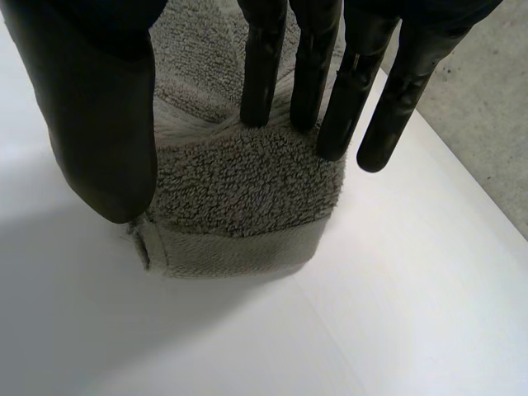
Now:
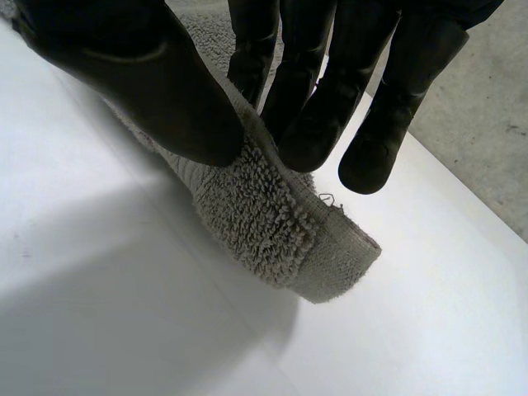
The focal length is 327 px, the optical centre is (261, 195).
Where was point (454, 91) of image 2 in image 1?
[497, 108]
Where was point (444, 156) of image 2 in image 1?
[477, 171]
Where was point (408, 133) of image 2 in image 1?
[444, 144]
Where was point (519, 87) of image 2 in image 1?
out of view
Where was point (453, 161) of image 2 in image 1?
[486, 177]
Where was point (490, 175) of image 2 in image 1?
[522, 196]
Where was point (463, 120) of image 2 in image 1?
[502, 138]
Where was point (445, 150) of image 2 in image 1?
[479, 166]
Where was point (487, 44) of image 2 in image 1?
out of view
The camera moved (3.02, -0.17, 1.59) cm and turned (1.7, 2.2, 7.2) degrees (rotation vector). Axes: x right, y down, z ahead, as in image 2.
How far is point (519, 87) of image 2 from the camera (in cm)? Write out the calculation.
Match in image 1: out of view, so can't triangulate
Depth: about 48.0 cm
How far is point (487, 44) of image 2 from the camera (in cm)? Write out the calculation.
Match in image 1: out of view, so can't triangulate
Depth: about 48.8 cm
